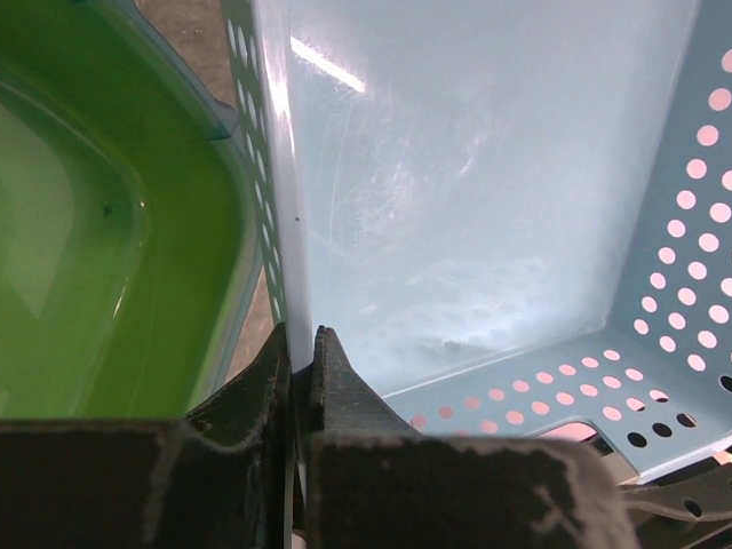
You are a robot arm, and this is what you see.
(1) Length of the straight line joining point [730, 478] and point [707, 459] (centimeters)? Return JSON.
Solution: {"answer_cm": 1.2}
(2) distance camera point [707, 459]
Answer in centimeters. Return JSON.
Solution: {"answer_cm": 25.3}
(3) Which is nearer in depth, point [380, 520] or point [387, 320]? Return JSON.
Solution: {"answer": "point [380, 520]"}
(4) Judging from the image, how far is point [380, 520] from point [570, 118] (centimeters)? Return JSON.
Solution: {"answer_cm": 22.2}
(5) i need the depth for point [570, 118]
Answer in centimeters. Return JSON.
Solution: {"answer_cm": 21.8}
